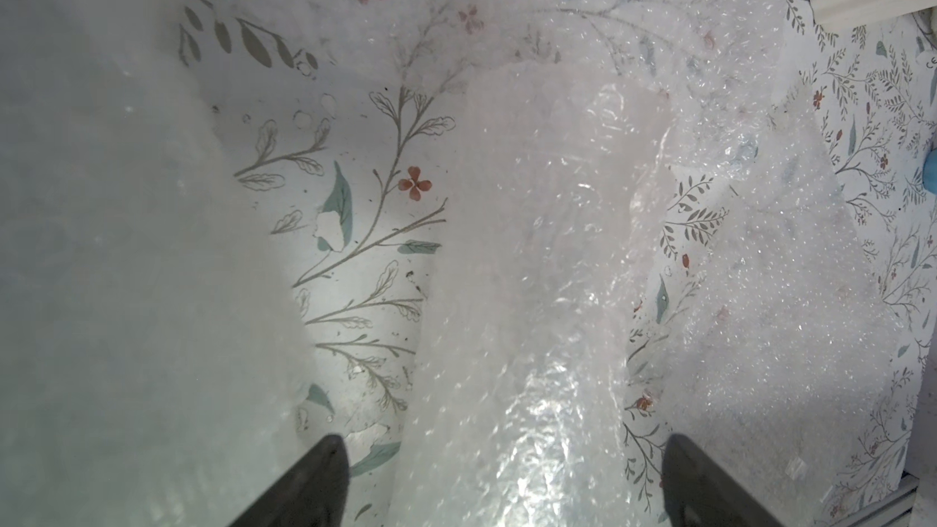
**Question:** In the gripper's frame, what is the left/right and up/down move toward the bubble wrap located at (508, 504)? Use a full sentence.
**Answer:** In gripper coordinates, pointing the fingers straight at the bubble wrap located at (508, 504) calls for a shift of 1 millimeter to the left and 42 millimeters down.

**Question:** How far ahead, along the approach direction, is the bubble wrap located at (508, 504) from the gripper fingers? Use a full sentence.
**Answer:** Counting only the direction the gripper points, the bubble wrap located at (508, 504) is ahead of the jaw tips by 12 millimeters.

